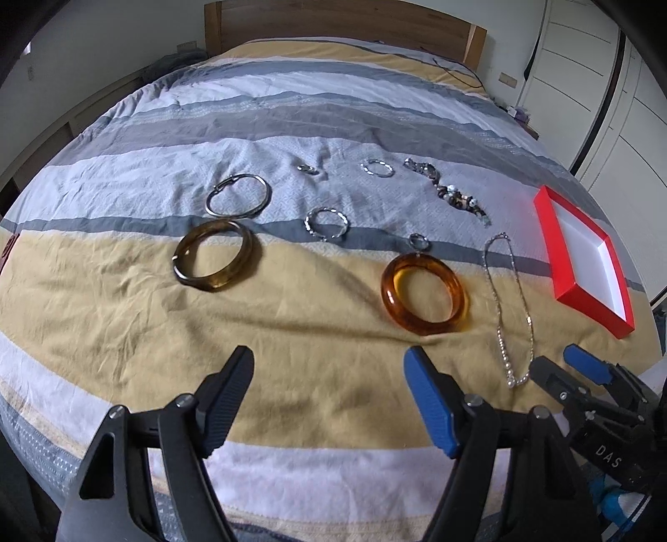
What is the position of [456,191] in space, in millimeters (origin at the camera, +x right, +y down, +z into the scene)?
(165, -117, 291)

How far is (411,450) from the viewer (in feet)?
0.440

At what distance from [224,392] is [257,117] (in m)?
0.457

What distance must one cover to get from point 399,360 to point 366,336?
2.9cm

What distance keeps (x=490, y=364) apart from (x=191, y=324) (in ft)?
0.759

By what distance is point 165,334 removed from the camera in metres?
0.158

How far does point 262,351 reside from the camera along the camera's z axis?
16.3 centimetres

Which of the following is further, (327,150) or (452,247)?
(327,150)

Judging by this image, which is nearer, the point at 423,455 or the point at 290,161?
the point at 423,455

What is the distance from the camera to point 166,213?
0.231 meters

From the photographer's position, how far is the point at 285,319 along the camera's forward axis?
176 mm

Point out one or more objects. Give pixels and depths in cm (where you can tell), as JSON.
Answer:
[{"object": "amber bangle", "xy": [425, 294]}, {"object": "striped bedspread", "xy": [125, 317], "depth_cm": 16.2}, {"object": "darker bangle", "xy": [214, 254]}, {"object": "silver hoop bracelet", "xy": [239, 195]}]

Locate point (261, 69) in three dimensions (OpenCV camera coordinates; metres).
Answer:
(-0.262, -0.808, 0.704)

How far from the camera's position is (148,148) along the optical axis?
12.63 inches

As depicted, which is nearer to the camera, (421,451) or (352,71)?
(421,451)

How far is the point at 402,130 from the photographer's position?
0.384 m

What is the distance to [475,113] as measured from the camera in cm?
62.1

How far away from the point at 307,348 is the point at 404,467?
0.346 ft
